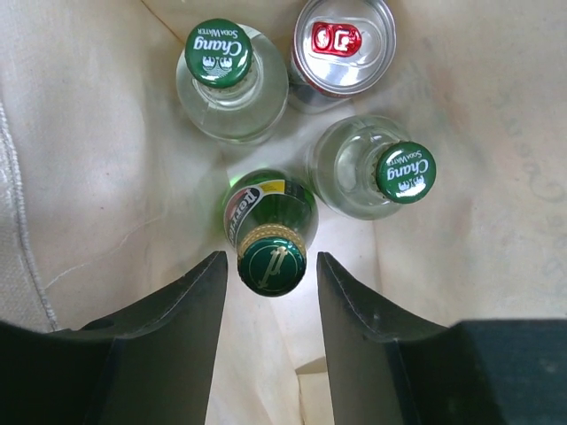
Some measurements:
- Hey, if the robot just pushed the gripper straight forward, would it end up more than 4.3 cm off from the can @ column 341, row 44?
Options: Yes | No
- Yes
- In the wrist camera image, does the can @ column 341, row 44 need to be moved right or left to be at the canvas bag @ column 97, row 177?
Options: right | left
- left
- With the camera as the reference point, is the canvas bag @ column 97, row 177 closer or farther than the can @ column 341, row 44?
Options: farther | closer
- closer
